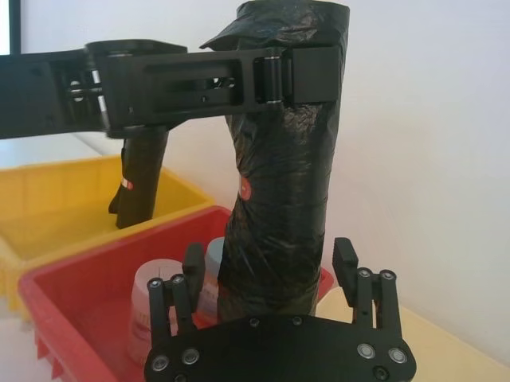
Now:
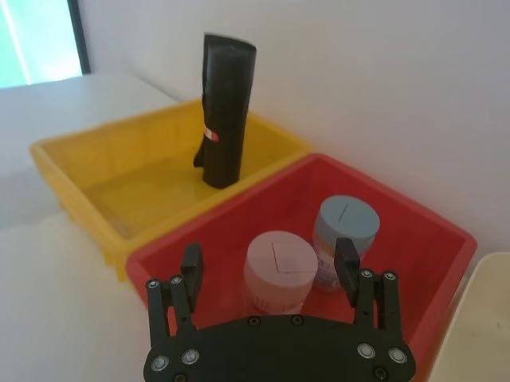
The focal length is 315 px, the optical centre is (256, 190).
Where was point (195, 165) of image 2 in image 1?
[110, 211]
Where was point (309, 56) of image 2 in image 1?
[218, 129]
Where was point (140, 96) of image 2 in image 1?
[68, 149]
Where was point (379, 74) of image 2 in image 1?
hidden
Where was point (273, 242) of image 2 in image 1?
[161, 267]
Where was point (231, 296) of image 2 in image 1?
[123, 325]
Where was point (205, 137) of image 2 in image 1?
[121, 185]
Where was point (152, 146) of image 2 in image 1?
[70, 191]
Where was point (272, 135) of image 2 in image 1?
[183, 190]
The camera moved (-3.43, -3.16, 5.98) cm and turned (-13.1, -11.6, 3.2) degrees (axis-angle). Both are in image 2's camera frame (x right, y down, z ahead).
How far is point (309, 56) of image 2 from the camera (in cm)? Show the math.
Match in image 1: (218, 129)
Lens distortion: small
With the camera's turn undone = (218, 129) rotated by (13.1, 11.6, -3.2) degrees = (276, 50)
Shift in x = 276 - 309 = -33 px
Pixels from centre = 276 - 256 = 20 px
Depth = (focal length · move right - pixels from centre · move ahead) / shift = (315 · (-3.43) - 20 · 5.98) / (-33) = (-1080.45 - 119.6) / (-33) = -1200.05 / (-33) = 36.4 cm
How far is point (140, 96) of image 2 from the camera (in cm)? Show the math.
Match in image 1: (68, 149)
Lens distortion: small
With the camera's turn undone = (68, 149) rotated by (13.1, 11.6, -3.2) degrees = (135, 88)
Shift in y = 88 - 96 = -8 px, too small to triangulate
Estimated depth ≈ 54.8 cm
